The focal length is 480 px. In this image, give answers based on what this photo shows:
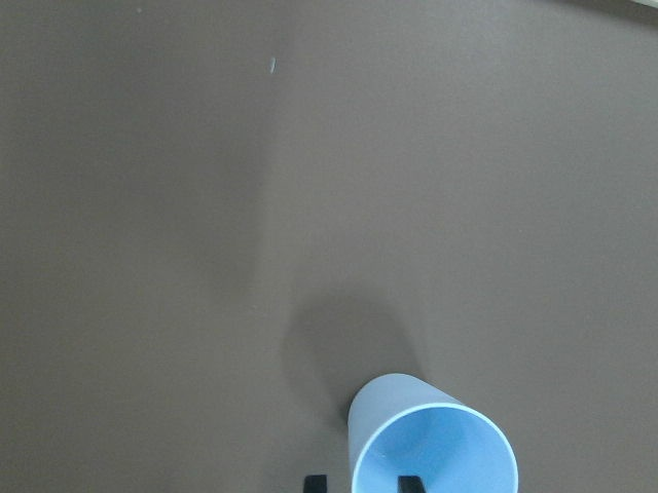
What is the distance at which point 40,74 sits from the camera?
265 millimetres

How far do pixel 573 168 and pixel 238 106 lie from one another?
0.689 ft

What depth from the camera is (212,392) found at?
28.1 centimetres

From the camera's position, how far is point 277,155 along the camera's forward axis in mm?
280

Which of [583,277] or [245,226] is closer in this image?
[245,226]

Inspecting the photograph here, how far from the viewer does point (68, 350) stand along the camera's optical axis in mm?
272

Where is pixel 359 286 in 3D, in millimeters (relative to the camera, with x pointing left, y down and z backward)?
(-18, 22, -289)

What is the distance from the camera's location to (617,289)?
30.7 cm

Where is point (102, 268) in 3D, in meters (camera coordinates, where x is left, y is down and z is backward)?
(0.129, 0.011, -0.272)

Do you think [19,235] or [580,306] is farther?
[580,306]

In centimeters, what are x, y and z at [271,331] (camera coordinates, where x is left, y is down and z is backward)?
(3.4, 4.9, -28.4)

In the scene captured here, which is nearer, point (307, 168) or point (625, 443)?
point (307, 168)

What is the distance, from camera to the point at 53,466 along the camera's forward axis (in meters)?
0.273

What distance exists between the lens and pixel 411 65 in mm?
287

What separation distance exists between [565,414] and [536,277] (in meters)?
0.091

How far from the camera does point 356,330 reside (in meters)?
0.289

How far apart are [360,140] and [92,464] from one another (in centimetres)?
24.6

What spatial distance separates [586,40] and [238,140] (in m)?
0.226

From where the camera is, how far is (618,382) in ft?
1.013

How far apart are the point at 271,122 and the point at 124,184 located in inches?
3.58

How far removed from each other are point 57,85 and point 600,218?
335 mm
